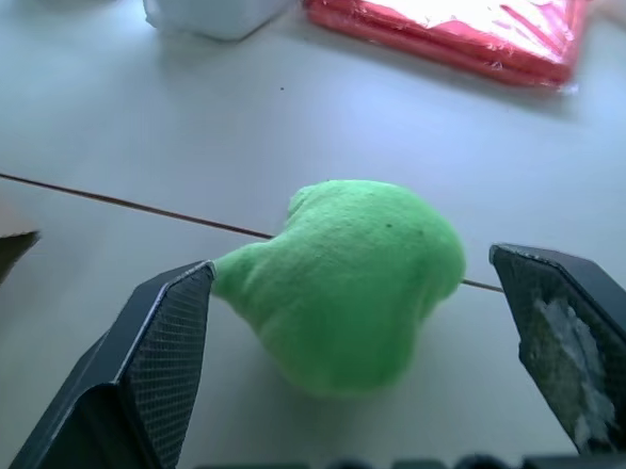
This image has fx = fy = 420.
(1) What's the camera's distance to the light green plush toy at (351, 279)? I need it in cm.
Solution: 12.4
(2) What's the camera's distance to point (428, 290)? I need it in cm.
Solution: 13.7
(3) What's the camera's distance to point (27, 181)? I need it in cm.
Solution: 19.5
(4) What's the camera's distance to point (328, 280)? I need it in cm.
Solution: 12.3
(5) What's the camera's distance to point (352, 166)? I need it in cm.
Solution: 22.1
